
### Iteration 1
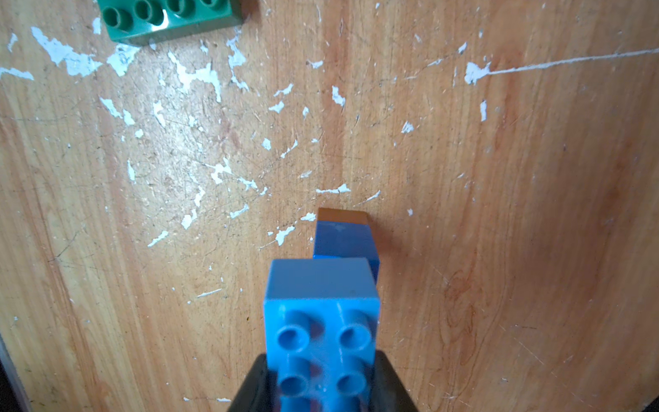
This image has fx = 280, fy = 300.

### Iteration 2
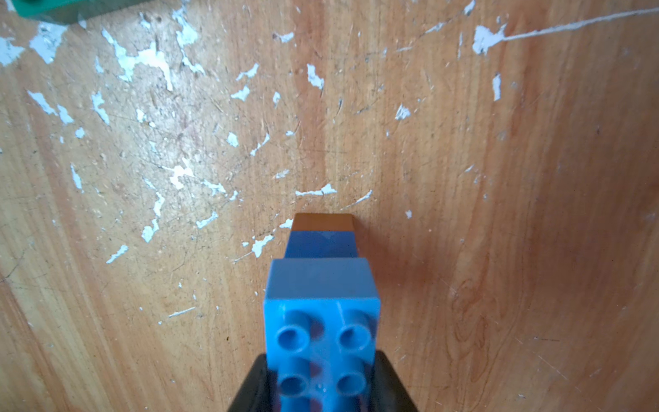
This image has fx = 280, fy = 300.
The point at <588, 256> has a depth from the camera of 16.3 centimeters.
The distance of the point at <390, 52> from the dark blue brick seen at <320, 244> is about 8.6 centimeters.
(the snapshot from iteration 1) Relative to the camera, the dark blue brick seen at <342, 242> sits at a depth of 14.5 centimeters.
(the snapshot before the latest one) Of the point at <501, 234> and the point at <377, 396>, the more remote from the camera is the point at <501, 234>.
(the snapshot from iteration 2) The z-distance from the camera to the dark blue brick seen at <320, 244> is 12.5 centimeters.
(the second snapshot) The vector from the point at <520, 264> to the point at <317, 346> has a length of 14.2 centimeters.
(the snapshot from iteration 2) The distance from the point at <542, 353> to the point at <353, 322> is 18.7 centimeters.
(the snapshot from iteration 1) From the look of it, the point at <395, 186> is 18.0 centimeters from the camera.
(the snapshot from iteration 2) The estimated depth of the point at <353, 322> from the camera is 7.4 centimeters.
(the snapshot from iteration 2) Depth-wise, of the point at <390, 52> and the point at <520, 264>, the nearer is the point at <390, 52>.
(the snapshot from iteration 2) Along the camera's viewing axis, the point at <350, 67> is 12.9 centimeters out.
